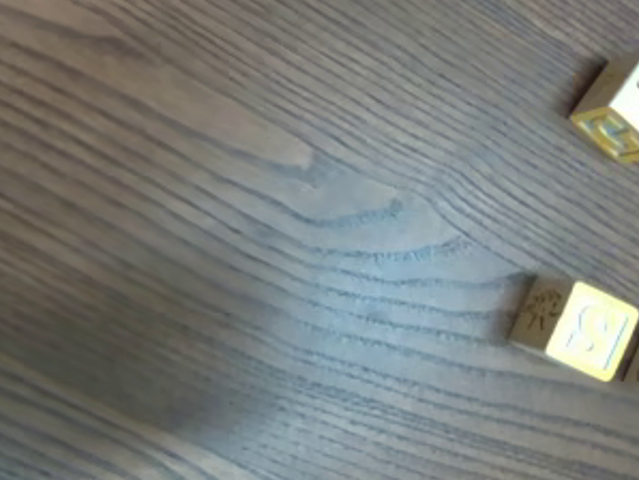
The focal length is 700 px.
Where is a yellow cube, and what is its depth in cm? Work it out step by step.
Pixel: (577, 326)
Edges: (523, 302), (628, 346)
Size in pixels = √((628 - 523)² + (346 - 302)²) = 114 px
True size ≈ 4.2 cm
Depth = focal length · true size / size in pixels = 700 · 4.2 / 114 = 25.8 cm
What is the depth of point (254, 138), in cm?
26.6
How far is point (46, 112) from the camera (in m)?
0.25
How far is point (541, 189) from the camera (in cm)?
28.9
